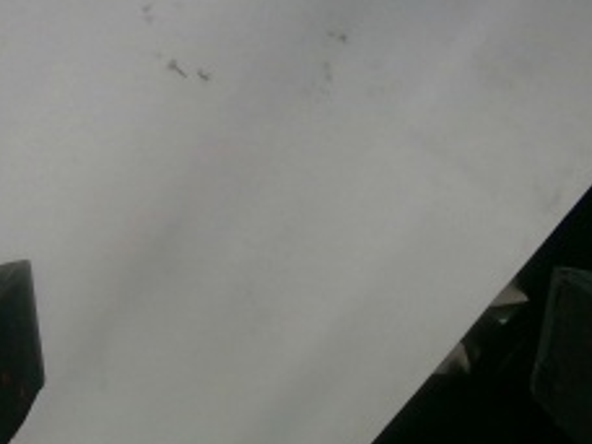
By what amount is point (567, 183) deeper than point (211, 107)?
6.3 cm
